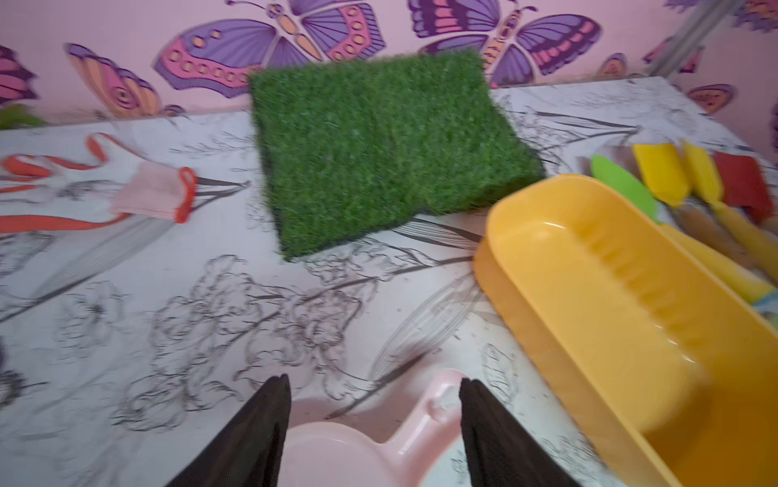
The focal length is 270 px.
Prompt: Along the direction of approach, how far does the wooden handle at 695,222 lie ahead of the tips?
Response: Approximately 232 millimetres.

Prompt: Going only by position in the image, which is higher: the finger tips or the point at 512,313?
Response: The point at 512,313 is higher in the image.

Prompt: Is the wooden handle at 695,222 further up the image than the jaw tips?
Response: Yes.

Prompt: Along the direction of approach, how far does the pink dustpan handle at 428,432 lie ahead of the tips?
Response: Approximately 49 millimetres.

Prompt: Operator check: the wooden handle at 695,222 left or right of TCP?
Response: Right, no doubt.

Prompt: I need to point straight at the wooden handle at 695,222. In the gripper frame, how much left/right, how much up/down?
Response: Shift 377 millimetres to the right and 40 millimetres down.

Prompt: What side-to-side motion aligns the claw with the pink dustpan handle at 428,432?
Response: Roughly 36 millimetres to the right.

